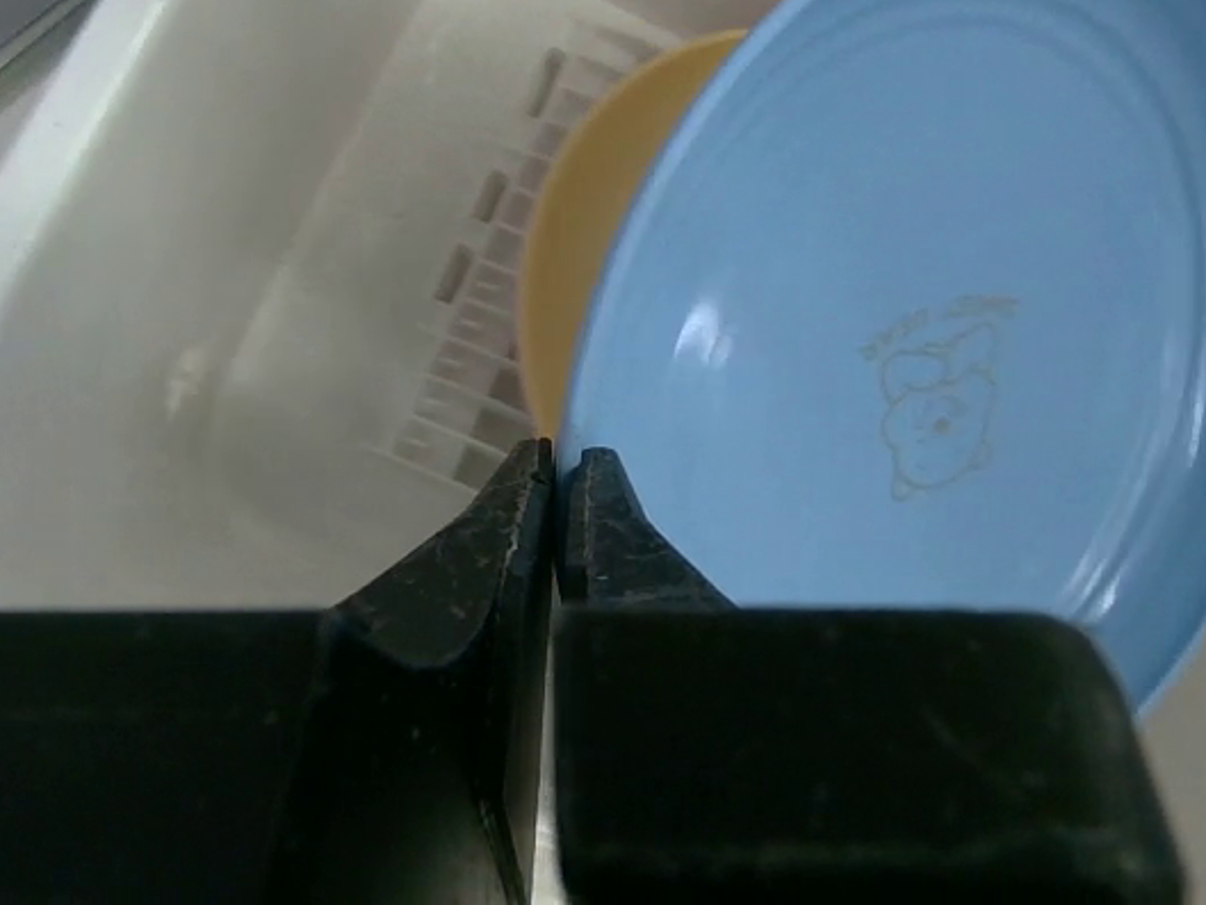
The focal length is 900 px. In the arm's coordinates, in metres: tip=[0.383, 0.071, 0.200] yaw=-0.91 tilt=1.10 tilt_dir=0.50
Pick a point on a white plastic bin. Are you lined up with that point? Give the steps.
White plastic bin: at (119, 153)
Going straight down, the gripper lands at: (433, 502)
Offset right in the image ≈ -0.079 m
Offset up in the image ≈ 0.058 m
Image right, in the arm's axes = (cos(yaw), sin(yaw)) = (cos(-0.91), sin(-0.91)) = (0.614, -0.790)
Image up, in the arm's axes = (-sin(yaw), cos(yaw)) = (0.790, 0.614)
Move = offset right * image right + offset up * image up = -0.079 * (0.614, -0.790) + 0.058 * (0.790, 0.614) = (-0.003, 0.098) m
New position = tip + move = (0.383, 0.071) + (-0.003, 0.098) = (0.380, 0.169) m
Length of the move = sqrt((-0.003)^2 + 0.098^2) = 0.098 m
Lined up (within 0.02 m)? 0.098 >= 0.02, so no
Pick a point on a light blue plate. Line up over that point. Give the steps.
Light blue plate: at (960, 267)
Going straight down, the gripper lands at: (433, 502)
Offset right in the image ≈ 0.082 m
Offset up in the image ≈ 0.042 m
Image right, in the arm's axes = (cos(yaw), sin(yaw)) = (cos(-0.91), sin(-0.91)) = (0.614, -0.790)
Image up, in the arm's axes = (-sin(yaw), cos(yaw)) = (0.790, 0.614)
Move = offset right * image right + offset up * image up = 0.082 * (0.614, -0.790) + 0.042 * (0.790, 0.614) = (0.084, -0.039) m
New position = tip + move = (0.383, 0.071) + (0.084, -0.039) = (0.467, 0.032) m
Length of the move = sqrt(0.084^2 + (-0.039)^2) = 0.093 m
Lined up before the move (within 0.02 m)? 0.093 >= 0.02, so no
